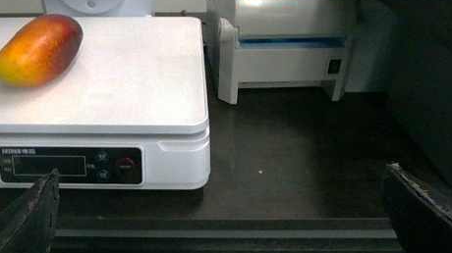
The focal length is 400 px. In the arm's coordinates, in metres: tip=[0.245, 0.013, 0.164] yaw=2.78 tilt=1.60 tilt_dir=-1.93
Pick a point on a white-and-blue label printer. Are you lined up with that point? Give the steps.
White-and-blue label printer: at (280, 24)
Where the gripper would land if it went straight down: below the image
Gap right in the image ≈ 0.108 m
Gap up in the image ≈ 0.388 m
Image right, in the arm's axes = (cos(yaw), sin(yaw)) = (cos(2.78), sin(2.78)) = (-0.935, 0.354)
Image up, in the arm's axes = (-sin(yaw), cos(yaw)) = (-0.354, -0.935)
Move = gap right · image right + gap up · image up = 0.108 · (-0.935, 0.354) + 0.388 · (-0.354, -0.935) = (-0.238, -0.325) m
Target = tip + move = (0.245, 0.013) + (-0.238, -0.325) = (0.007, -0.312) m
Length of the move = √((-0.238)² + (-0.325)²) = 0.403 m
Lined up (within 0.02 m)? 0.403 ≥ 0.02, so no
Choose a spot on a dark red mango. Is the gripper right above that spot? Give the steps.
Dark red mango: at (39, 49)
Where the gripper would land if it went straight down: below the image
Gap right in the image ≈ -0.148 m
Gap up in the image ≈ 0.276 m
Image right, in the arm's axes = (cos(yaw), sin(yaw)) = (cos(2.78), sin(2.78)) = (-0.935, 0.354)
Image up, in the arm's axes = (-sin(yaw), cos(yaw)) = (-0.354, -0.935)
Move = gap right · image right + gap up · image up = -0.148 · (-0.935, 0.354) + 0.276 · (-0.354, -0.935) = (0.041, -0.310) m
Target = tip + move = (0.245, 0.013) + (0.041, -0.310) = (0.286, -0.297) m
Length of the move = √(0.041² + (-0.310)²) = 0.313 m
Lined up (within 0.02 m)? 0.313 ≥ 0.02, so no
